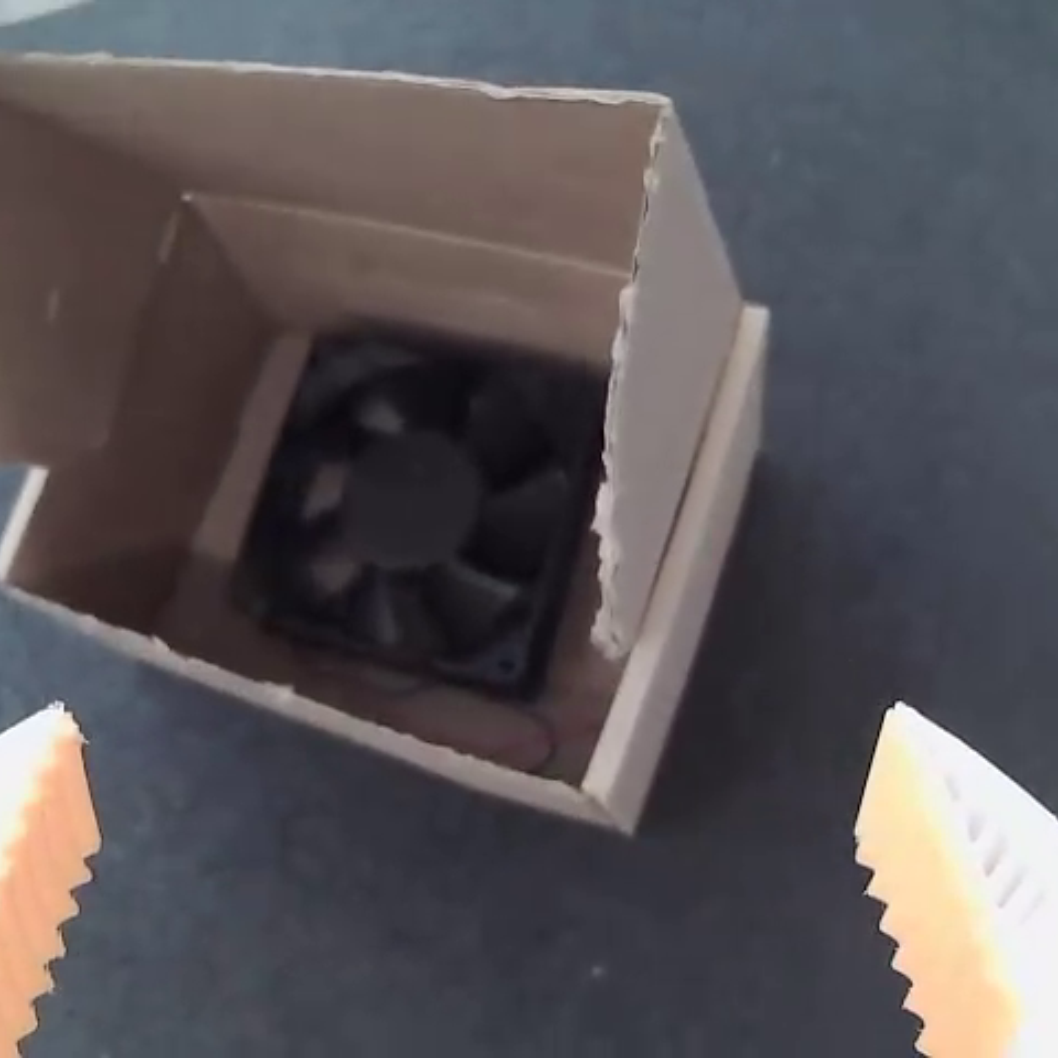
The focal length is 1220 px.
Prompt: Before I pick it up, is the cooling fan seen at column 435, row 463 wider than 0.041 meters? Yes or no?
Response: Yes.

